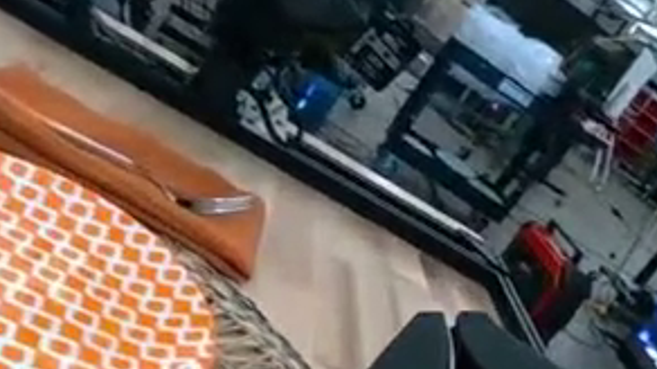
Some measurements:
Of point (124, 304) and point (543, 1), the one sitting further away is point (543, 1).
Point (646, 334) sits 2786 millimetres from the camera.
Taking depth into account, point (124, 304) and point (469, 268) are 491 millimetres apart.
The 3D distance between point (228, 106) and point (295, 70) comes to 76 millimetres.
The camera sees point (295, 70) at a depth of 746 millimetres.
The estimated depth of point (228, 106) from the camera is 749 millimetres.
